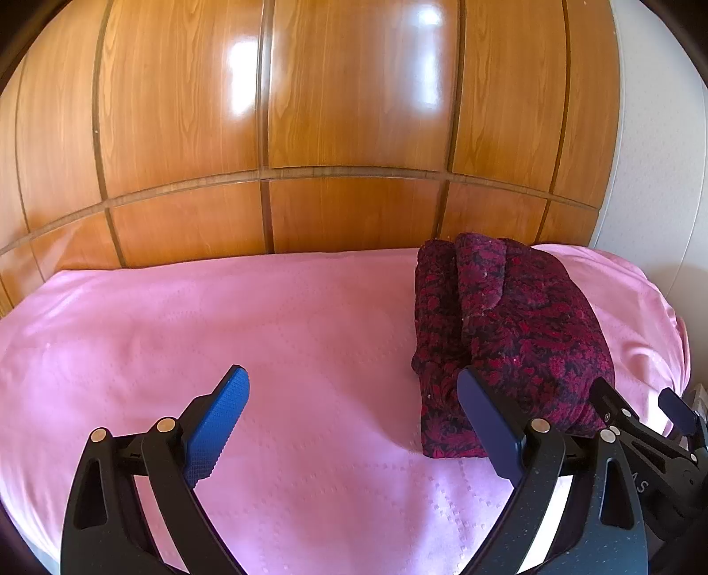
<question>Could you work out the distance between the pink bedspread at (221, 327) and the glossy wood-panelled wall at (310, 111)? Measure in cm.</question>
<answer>41</answer>
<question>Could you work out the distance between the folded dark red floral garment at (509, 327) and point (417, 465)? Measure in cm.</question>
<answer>14</answer>
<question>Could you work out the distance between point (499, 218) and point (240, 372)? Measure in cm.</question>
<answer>74</answer>
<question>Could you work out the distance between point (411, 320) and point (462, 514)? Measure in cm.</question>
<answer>25</answer>
